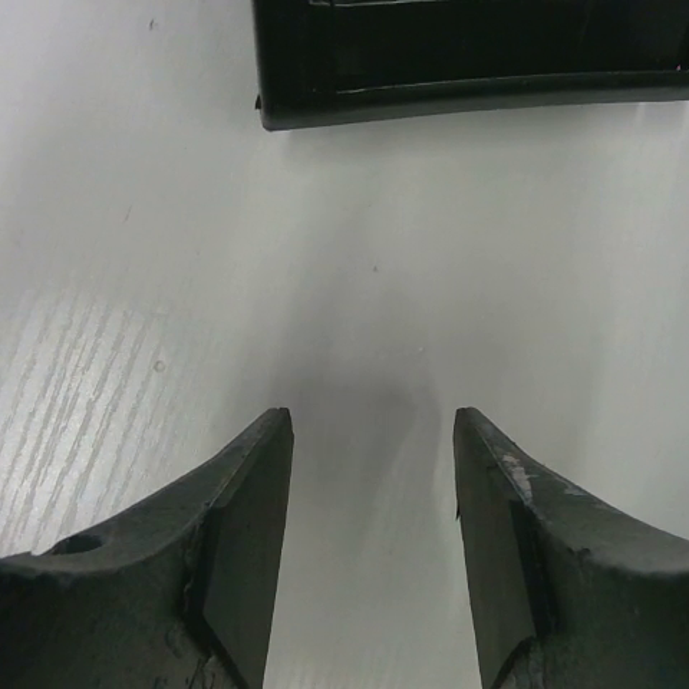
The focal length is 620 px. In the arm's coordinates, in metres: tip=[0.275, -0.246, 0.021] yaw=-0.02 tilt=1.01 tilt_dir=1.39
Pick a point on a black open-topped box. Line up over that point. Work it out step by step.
Black open-topped box: at (359, 58)
Going straight down, the gripper lands at: (360, 423)
Offset right in the picture ≈ -0.009 m
Offset up in the picture ≈ 0.076 m
Picture right, in the arm's axes = (cos(yaw), sin(yaw)) = (cos(-0.02), sin(-0.02)) = (1.000, -0.020)
Picture up, in the arm's axes = (-sin(yaw), cos(yaw)) = (0.020, 1.000)
Move = offset right × picture right + offset up × picture up = -0.009 × (1.000, -0.020) + 0.076 × (0.020, 1.000) = (-0.007, 0.076) m
Goal = tip + move = (0.275, -0.246) + (-0.007, 0.076) = (0.268, -0.170) m
Distance to move = √((-0.007)² + 0.076²) = 0.076 m
Lined up before moving (within 0.02 m)? 0.076 ≥ 0.02, so no
